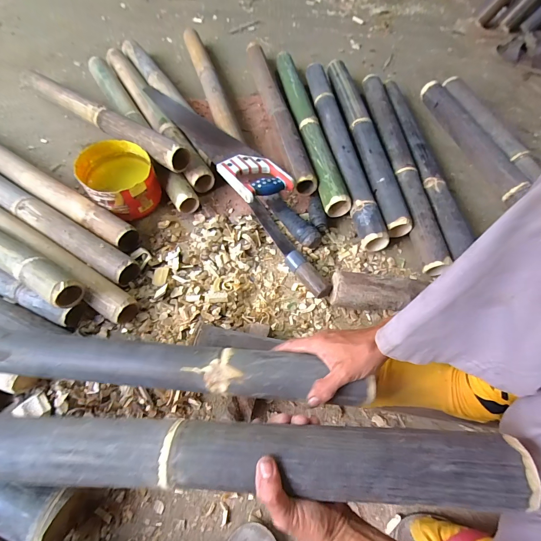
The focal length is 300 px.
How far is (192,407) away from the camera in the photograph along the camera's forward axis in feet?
1.640

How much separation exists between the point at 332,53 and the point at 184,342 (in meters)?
1.101

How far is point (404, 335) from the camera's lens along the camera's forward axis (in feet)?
0.933

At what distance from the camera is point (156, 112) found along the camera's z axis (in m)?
0.790

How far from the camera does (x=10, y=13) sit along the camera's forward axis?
44.76 inches

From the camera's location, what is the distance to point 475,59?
3.254ft

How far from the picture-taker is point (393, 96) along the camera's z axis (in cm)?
84.0

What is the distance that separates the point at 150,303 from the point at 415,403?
0.467 meters

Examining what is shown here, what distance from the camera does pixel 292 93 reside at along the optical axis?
837 mm

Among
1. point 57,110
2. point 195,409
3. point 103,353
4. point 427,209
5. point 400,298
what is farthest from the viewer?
point 57,110

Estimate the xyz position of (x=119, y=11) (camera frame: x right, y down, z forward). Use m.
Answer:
(-0.615, -1.056, 1.232)

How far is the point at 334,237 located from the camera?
2.211 ft

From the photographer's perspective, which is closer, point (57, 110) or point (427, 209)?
point (427, 209)

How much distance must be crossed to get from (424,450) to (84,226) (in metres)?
0.676

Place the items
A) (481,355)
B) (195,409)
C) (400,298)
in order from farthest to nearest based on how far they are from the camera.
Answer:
(400,298)
(195,409)
(481,355)

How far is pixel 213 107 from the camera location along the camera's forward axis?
0.831 meters

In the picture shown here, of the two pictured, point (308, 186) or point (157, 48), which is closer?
point (308, 186)

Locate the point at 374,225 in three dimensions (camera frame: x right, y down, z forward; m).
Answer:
(0.212, -0.091, 0.612)

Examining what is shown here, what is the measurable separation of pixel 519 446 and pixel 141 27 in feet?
5.190

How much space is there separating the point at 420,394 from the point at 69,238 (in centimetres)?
65.8

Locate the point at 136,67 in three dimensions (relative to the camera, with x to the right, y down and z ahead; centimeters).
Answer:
(-40.7, -61.5, 91.8)

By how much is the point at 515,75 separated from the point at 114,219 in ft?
4.114

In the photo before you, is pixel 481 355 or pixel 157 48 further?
pixel 157 48
